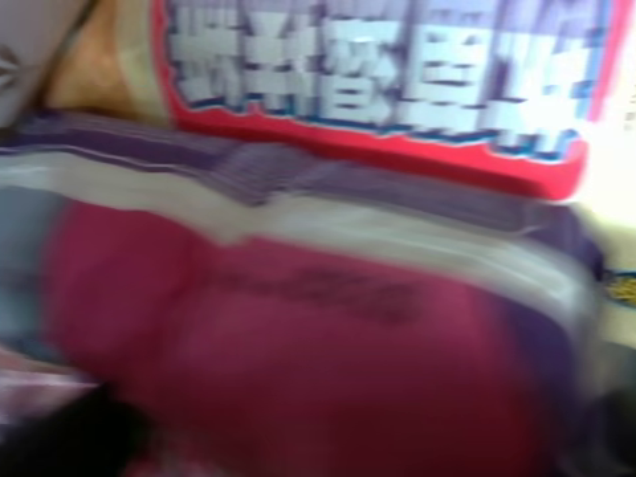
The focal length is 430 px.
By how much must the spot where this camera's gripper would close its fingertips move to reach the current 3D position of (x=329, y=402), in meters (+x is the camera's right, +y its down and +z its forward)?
(-0.002, -0.007, -0.025)

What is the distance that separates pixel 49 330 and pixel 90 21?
60 mm

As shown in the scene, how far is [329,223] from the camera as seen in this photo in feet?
0.25

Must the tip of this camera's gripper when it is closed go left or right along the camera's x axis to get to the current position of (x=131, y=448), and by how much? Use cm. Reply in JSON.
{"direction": "left", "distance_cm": 4.0}

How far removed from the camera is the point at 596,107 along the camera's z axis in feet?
0.23

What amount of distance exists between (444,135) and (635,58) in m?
0.03

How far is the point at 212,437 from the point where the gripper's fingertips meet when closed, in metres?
0.03

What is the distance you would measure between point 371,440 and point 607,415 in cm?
4.1

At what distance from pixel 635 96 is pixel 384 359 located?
0.06m

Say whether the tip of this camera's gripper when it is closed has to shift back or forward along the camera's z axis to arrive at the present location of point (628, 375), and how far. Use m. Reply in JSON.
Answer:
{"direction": "forward", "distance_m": 0.025}

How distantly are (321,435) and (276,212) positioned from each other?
0.128ft

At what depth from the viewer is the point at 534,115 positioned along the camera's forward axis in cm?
7.2

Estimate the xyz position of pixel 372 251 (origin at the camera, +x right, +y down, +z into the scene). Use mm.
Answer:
(9, 2, 74)

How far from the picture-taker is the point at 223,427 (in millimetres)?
75

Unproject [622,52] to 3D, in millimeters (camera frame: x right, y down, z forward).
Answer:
(50, -31, 67)

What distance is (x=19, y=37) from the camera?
0.251 feet

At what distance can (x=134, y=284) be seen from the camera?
80mm

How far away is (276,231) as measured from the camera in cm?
7.8

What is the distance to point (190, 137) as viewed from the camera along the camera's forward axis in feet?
0.28

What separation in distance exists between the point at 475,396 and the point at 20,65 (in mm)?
98

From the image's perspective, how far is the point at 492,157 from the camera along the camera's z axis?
7.5cm

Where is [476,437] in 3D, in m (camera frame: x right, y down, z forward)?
(0.025, 0.032, 0.067)
